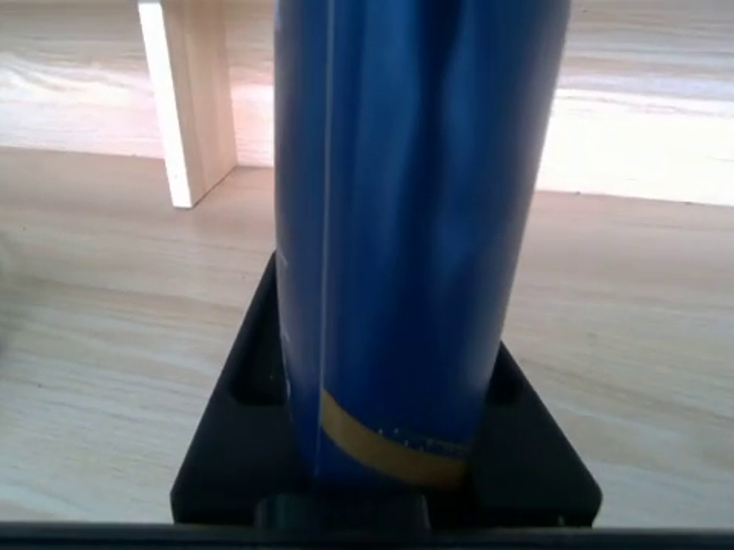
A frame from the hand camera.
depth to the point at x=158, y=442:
21 cm
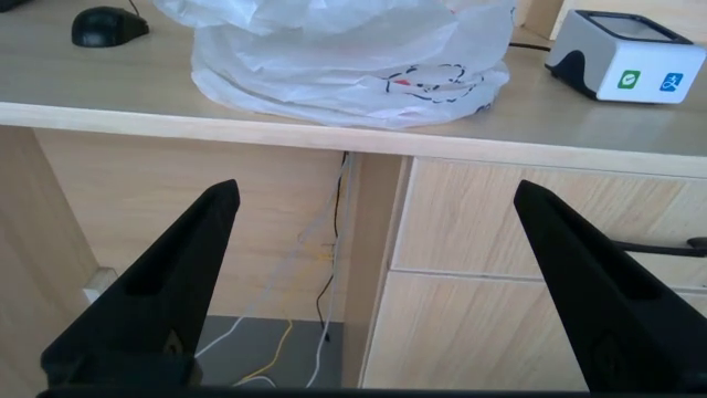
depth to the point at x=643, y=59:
34 cm
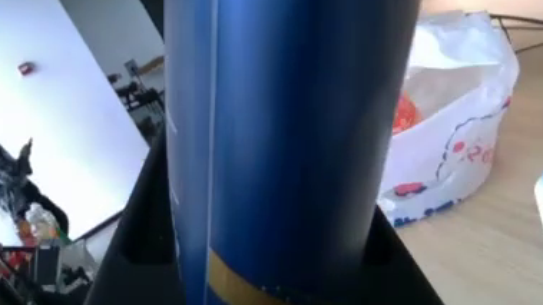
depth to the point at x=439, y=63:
47 cm
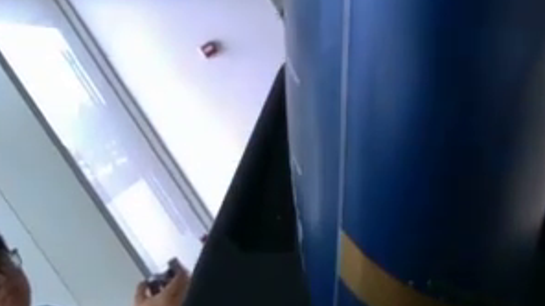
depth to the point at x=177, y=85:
394 cm
